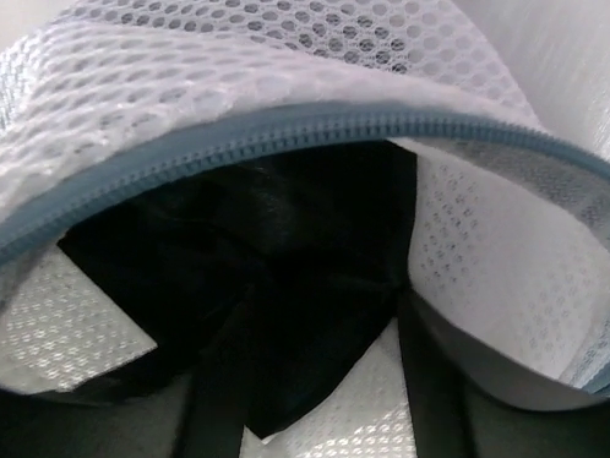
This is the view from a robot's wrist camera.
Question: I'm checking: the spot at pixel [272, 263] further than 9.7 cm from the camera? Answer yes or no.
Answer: Yes.

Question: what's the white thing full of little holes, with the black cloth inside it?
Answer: It's a mesh laundry bag.

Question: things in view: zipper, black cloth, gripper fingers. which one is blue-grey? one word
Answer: Zipper

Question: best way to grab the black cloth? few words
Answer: Pinch a loose fold gently

